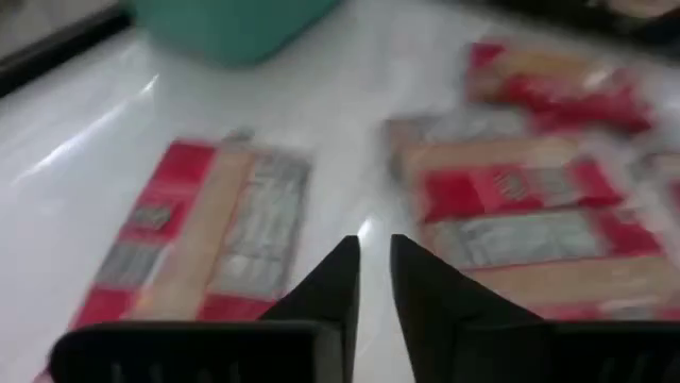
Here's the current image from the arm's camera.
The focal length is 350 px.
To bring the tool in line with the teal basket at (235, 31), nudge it left.
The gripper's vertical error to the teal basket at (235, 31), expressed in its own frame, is 8.6 cm up.
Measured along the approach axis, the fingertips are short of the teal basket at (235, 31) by 21.8 cm.
